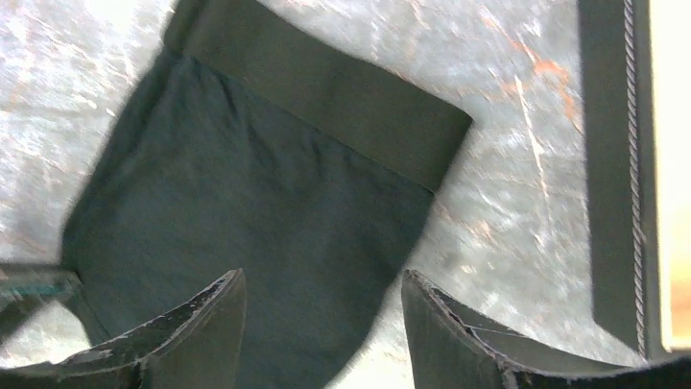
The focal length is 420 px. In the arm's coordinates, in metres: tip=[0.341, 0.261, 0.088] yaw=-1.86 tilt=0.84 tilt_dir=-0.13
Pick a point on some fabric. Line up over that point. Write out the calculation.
Fabric: at (226, 189)
Where the gripper would land: (351, 254)
Error right in the image ≈ -0.071 m
Error up in the image ≈ 0.035 m
Image right, in the arm's axes = (cos(yaw), sin(yaw)) = (cos(-1.86), sin(-1.86)) = (-0.285, -0.958)
Image up, in the arm's axes = (-sin(yaw), cos(yaw)) = (0.958, -0.285)
Move = error right * image right + error up * image up = -0.071 * (-0.285, -0.958) + 0.035 * (0.958, -0.285) = (0.054, 0.058) m
Target = tip + move = (0.341, 0.261) + (0.054, 0.058) = (0.395, 0.319) m
Length of the move = sqrt(0.054^2 + 0.058^2) = 0.079 m
Lined up before moving (within 0.02 m)? 0.079 >= 0.02, so no
